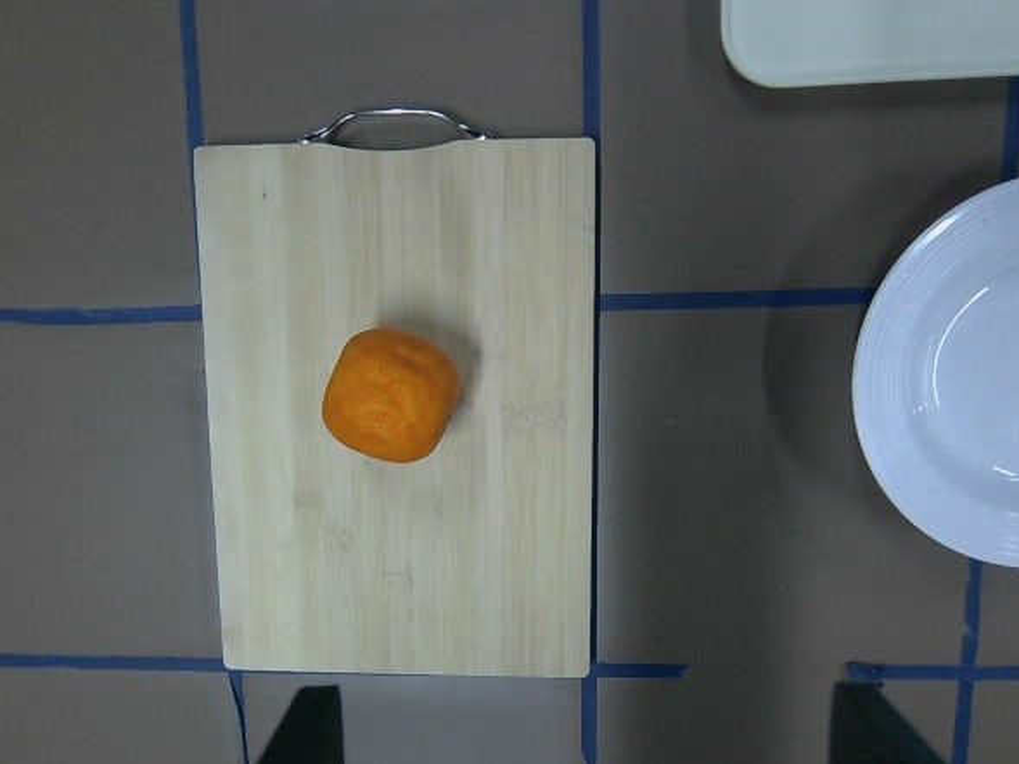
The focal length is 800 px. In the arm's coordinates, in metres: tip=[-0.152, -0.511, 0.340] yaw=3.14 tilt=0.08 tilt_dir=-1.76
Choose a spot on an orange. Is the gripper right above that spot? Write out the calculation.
Orange: at (395, 388)
Where the gripper would land: (534, 489)
Offset right in the picture ≈ -0.072 m
Offset up in the picture ≈ 0.065 m
Picture right, in the arm's axes = (cos(yaw), sin(yaw)) = (cos(3.14), sin(3.14)) = (-1.000, 0.002)
Picture up, in the arm's axes = (-sin(yaw), cos(yaw)) = (-0.002, -1.000)
Move = offset right * picture right + offset up * picture up = -0.072 * (-1.000, 0.002) + 0.065 * (-0.002, -1.000) = (0.072, -0.065) m
Target = tip + move = (-0.152, -0.511) + (0.072, -0.065) = (-0.080, -0.576) m
Length of the move = sqrt(0.072^2 + (-0.065)^2) = 0.097 m
Lined up (within 0.02 m)? 0.097 >= 0.02, so no
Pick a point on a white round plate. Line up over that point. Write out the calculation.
White round plate: at (959, 358)
Where the gripper would land: (534, 489)
Offset right in the picture ≈ 0.257 m
Offset up in the picture ≈ 0.074 m
Picture right, in the arm's axes = (cos(yaw), sin(yaw)) = (cos(3.14), sin(3.14)) = (-1.000, 0.002)
Picture up, in the arm's axes = (-sin(yaw), cos(yaw)) = (-0.002, -1.000)
Move = offset right * picture right + offset up * picture up = 0.257 * (-1.000, 0.002) + 0.074 * (-0.002, -1.000) = (-0.257, -0.073) m
Target = tip + move = (-0.152, -0.511) + (-0.257, -0.073) = (-0.409, -0.584) m
Length of the move = sqrt((-0.257)^2 + (-0.073)^2) = 0.267 m
Already lined up (within 0.02 m)? 0.267 >= 0.02, so no
